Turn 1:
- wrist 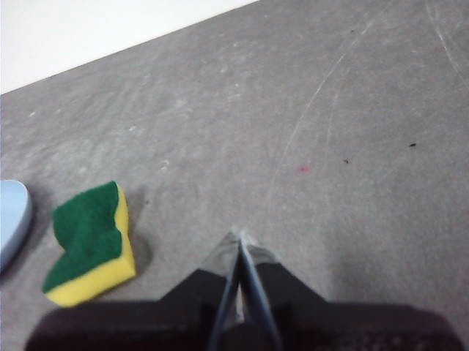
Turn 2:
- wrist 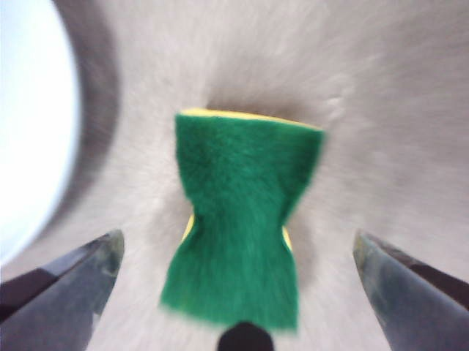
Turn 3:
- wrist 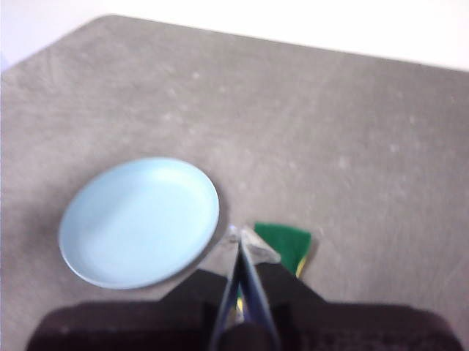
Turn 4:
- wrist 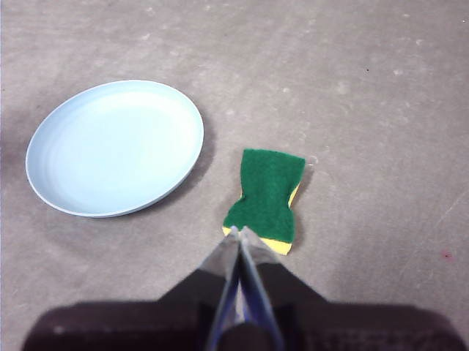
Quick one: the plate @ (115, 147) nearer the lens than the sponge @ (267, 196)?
No
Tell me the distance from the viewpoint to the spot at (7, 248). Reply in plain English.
That's 33.9 centimetres.
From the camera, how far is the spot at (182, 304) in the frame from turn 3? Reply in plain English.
Looks like 5.8 centimetres.
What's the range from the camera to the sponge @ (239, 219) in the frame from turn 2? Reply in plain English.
It's roughly 14.9 centimetres from the lens.
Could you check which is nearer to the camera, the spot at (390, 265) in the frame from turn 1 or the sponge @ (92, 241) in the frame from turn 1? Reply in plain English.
The spot at (390, 265) in the frame from turn 1 is the nearer one.
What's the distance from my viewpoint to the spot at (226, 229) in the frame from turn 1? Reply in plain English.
About 27.5 centimetres.
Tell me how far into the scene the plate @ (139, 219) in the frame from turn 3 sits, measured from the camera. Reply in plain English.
Estimated at 44.2 centimetres.
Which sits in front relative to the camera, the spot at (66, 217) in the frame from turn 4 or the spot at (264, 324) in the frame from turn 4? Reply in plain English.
Looks like the spot at (264, 324) in the frame from turn 4.
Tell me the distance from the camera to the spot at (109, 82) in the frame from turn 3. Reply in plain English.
69.8 centimetres from the camera.
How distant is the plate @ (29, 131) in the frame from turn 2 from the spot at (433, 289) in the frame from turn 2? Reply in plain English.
It comes to 19.5 centimetres.
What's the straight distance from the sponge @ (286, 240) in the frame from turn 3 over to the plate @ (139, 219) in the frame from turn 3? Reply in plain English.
Estimated: 19.8 centimetres.
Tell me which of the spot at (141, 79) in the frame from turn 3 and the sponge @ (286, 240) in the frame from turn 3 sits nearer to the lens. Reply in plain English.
The closer one is the sponge @ (286, 240) in the frame from turn 3.
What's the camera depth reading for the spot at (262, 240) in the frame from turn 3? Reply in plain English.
Its depth is about 38.0 centimetres.
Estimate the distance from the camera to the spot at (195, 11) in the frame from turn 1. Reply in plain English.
It's about 70.8 centimetres away.
